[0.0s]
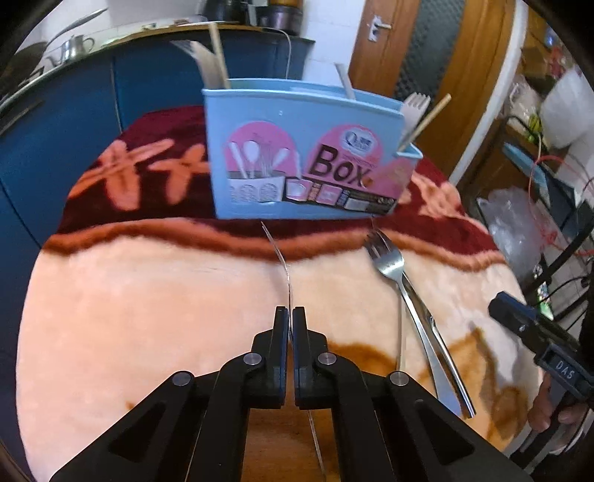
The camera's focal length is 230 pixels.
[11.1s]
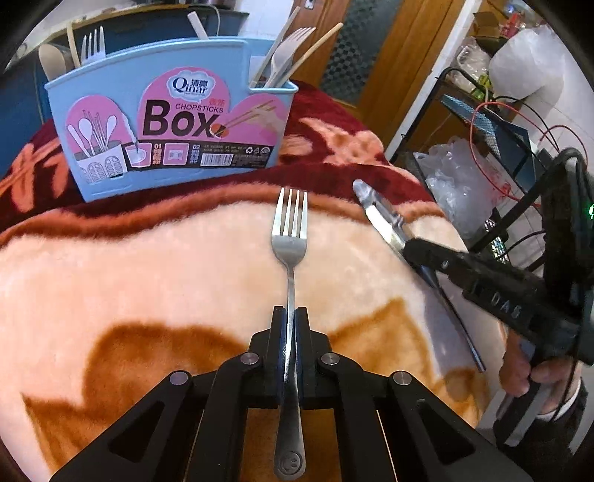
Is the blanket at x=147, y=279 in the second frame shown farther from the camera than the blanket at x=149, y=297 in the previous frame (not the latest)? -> No
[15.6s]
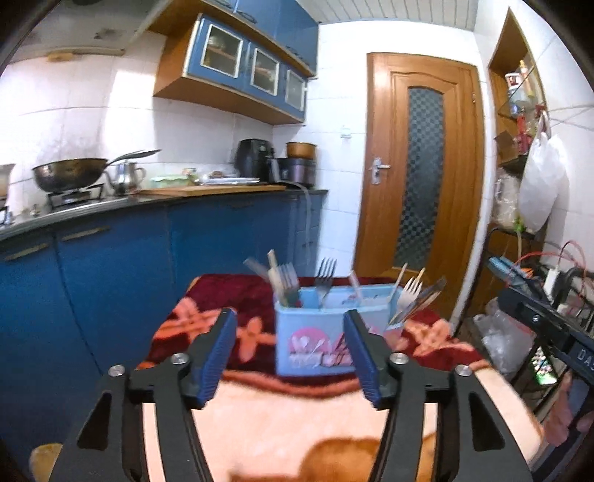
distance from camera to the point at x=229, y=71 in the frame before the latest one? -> 0.106 m
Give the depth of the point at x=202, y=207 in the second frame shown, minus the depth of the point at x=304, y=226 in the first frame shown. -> -0.046 m
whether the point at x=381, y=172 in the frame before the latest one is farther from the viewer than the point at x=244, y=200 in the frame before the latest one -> Yes
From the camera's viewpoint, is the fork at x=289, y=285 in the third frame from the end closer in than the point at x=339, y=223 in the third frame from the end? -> Yes
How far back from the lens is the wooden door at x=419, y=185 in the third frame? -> 1.281 m
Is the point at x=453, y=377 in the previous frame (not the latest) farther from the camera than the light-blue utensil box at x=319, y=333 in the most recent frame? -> No
